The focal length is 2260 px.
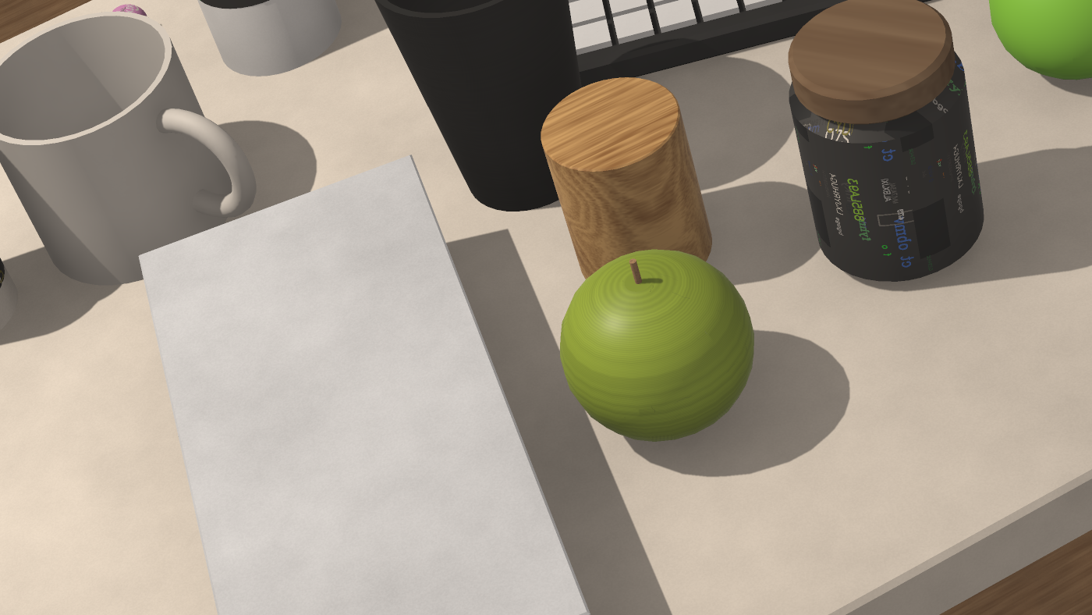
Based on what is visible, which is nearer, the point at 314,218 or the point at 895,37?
the point at 895,37

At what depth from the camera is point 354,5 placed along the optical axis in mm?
1081

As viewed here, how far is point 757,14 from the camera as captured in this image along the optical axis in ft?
3.212

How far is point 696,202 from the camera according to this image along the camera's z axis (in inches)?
34.65

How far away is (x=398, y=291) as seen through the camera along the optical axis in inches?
33.49

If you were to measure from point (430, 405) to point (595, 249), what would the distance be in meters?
0.112

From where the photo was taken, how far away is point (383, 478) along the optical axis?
0.784m

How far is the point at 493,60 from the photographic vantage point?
879 millimetres

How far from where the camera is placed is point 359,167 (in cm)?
99.1

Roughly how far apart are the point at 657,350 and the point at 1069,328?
157mm

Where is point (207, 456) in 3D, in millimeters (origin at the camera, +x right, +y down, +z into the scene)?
(-121, 54, 811)

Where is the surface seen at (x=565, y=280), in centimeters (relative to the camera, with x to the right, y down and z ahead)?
(0.8, -1.1, 90.8)

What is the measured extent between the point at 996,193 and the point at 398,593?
299 millimetres

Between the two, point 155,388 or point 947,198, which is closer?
point 947,198

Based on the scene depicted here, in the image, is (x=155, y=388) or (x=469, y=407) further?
(x=155, y=388)

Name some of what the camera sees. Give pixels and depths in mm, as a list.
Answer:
- cylinder [625,172]: 846 mm

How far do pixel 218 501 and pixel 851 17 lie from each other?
288 mm

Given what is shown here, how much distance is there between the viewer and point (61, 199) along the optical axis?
0.941m
